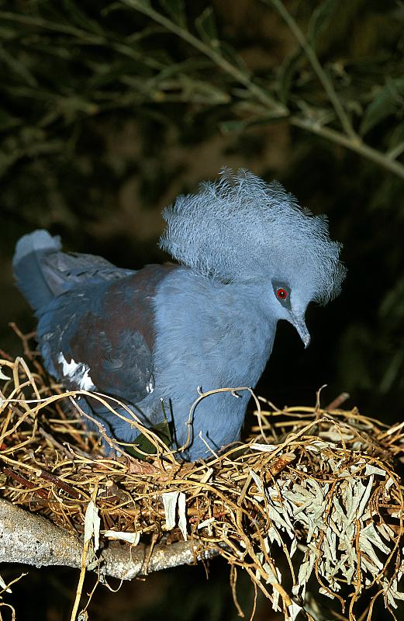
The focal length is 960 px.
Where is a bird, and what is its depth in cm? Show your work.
Pixel: (183, 310)
Opposite edges: (53, 375), (329, 237)
Size in pixels = √((329 - 53)² + (375 - 237)²) = 309 px
Real size ≈ 40.0 cm
Distance = focal length × real size / size in pixels = 960 × 40.0 / 309 = 124.3 cm
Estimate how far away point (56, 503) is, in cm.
111.8
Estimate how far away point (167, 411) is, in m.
1.246
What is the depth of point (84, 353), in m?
1.330
